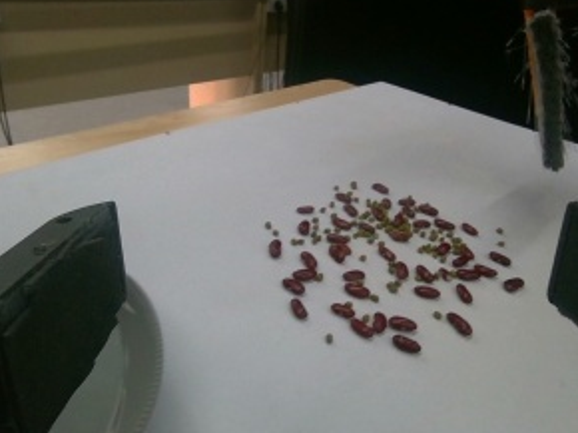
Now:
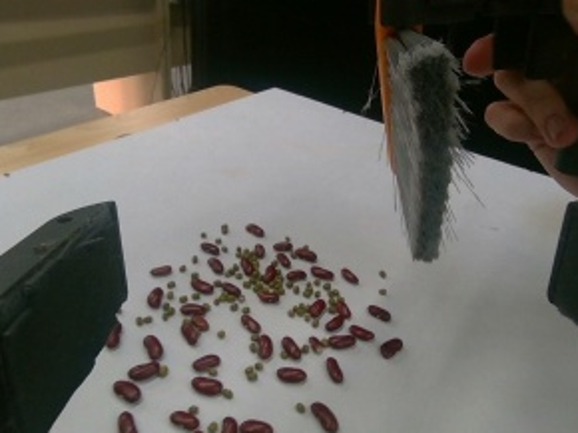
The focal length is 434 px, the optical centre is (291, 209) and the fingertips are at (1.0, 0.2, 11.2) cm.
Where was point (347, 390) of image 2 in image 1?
[476, 309]
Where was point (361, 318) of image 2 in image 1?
[483, 261]
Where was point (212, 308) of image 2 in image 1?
[351, 239]
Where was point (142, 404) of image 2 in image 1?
[306, 296]
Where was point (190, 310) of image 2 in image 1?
[334, 238]
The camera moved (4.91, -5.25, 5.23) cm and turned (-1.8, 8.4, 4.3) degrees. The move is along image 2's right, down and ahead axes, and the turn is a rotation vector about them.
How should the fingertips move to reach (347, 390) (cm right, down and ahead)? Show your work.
In image 1: (476, 309)
Lens distortion: small
Corrected for the turn = (476, 309) rotated by (1.8, -8.4, -4.3) degrees = (410, 279)
Disparity in y = 279 − 390 = -111 px
Pixels from centre = 279 − 209 = 70 px
Depth = (focal length × move down − pixels from centre × move ahead) ÷ disparity = (434 × (-5.25) − 70 × 5.23) ÷ (-111) = (-2278.5 − 366.1) ÷ (-111) = -2644.6 ÷ (-111) = 23.8 cm
Right of the camera = (x − centre x) × depth ÷ focal length = (347 − 291) × 23.8 ÷ 434 = 3.1 cm
Down from the camera = (y − centre y) × depth ÷ focal length = (390 − 209) × 23.8 ÷ 434 = 9.9 cm
From the fingertips = (right, down, depth) − fingertips = (3.1, 9.9, 23.8) − (1.0, 0.2, 11.2) = (2.1, 9.7, 12.6) cm
Between the fingers? no
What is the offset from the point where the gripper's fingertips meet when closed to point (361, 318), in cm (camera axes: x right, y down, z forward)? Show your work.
In image 1: (483, 261)
Lens distortion: small
Corrected for the turn = (483, 261) rotated by (1.8, -8.4, -4.3) degrees = (413, 233)
Disparity in y = 233 − 318 = -85 px
Pixels from centre = 233 − 209 = 24 px
Depth = (focal length × move down − pixels from centre × move ahead) ÷ disparity = (434 × (-5.25) − 24 × 5.23) ÷ (-85) = (-2278.5 − 125.52) ÷ (-85) = -2404.02 ÷ (-85) = 28.3 cm
Right of the camera = (x − centre x) × depth ÷ focal length = (361 − 291) × 28.3 ÷ 434 = 4.6 cm
Down from the camera = (y − centre y) × depth ÷ focal length = (318 − 209) × 28.3 ÷ 434 = 7.1 cm
From the fingertips = (right, down, depth) − fingertips = (4.6, 7.1, 28.3) − (1.0, 0.2, 11.2) = (3.6, 6.9, 17.1) cm
Between the fingers? no
